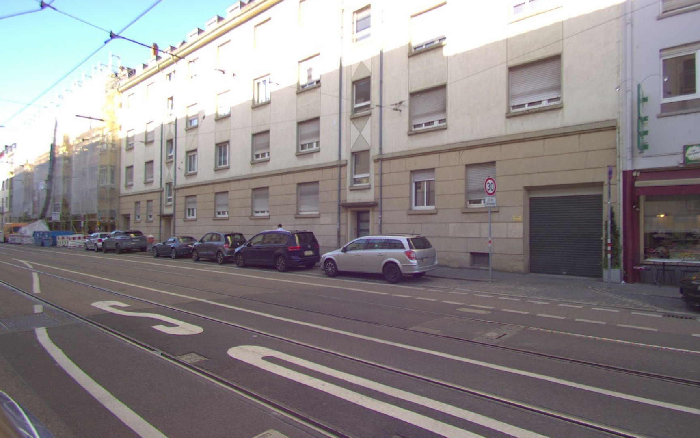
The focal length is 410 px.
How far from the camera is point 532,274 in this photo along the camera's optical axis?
13799mm

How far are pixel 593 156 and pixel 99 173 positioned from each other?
38.9 m

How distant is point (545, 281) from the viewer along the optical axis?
12145 millimetres

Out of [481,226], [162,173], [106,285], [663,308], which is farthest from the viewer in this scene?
[162,173]

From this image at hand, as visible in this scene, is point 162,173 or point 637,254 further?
point 162,173

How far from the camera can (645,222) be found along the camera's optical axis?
11934 mm

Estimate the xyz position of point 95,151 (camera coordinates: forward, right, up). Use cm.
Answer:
(3746, -2348, 603)

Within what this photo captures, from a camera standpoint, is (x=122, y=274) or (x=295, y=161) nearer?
(x=122, y=274)

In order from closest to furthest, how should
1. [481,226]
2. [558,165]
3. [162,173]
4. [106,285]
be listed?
[106,285] < [558,165] < [481,226] < [162,173]

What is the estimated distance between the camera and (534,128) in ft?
45.1

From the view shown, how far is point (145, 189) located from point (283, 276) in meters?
25.7

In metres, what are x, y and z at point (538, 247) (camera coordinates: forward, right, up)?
(13.92, 6.50, -0.96)

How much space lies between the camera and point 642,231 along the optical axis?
12.0 m

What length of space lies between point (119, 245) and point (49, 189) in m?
25.8

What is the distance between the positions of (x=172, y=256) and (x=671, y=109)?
22.7 metres

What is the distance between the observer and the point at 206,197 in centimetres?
2789

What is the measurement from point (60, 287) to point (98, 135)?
3251 cm

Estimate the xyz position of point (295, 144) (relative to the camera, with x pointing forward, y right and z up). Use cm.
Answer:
(2189, -294, 389)

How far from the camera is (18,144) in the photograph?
61.2 m

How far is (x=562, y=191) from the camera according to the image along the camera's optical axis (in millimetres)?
13428

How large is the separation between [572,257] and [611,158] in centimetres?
322

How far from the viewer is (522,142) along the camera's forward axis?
550 inches

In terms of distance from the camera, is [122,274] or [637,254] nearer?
[637,254]
